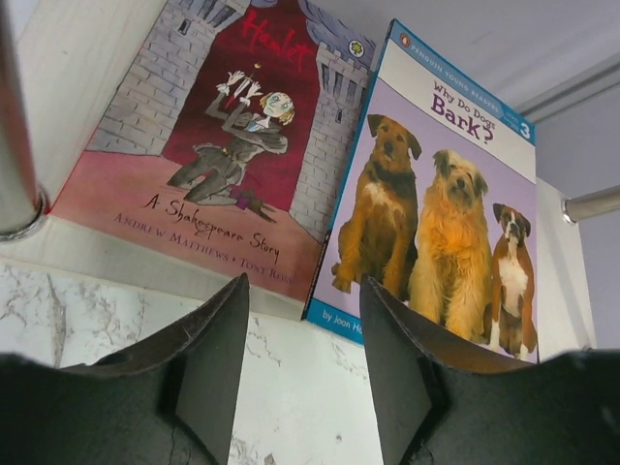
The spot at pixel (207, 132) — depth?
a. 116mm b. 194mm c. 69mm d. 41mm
b
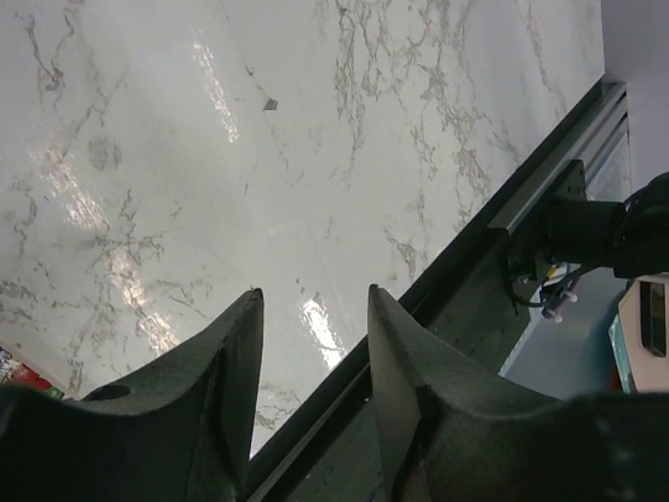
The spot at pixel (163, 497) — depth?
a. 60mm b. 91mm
a
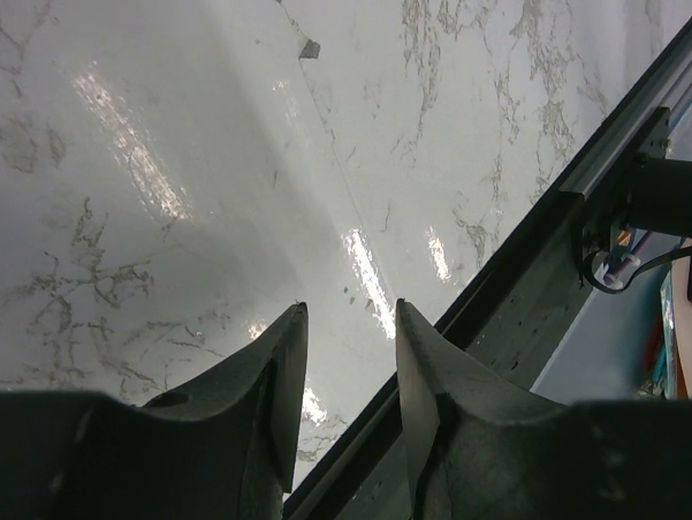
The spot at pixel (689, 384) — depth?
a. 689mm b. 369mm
a
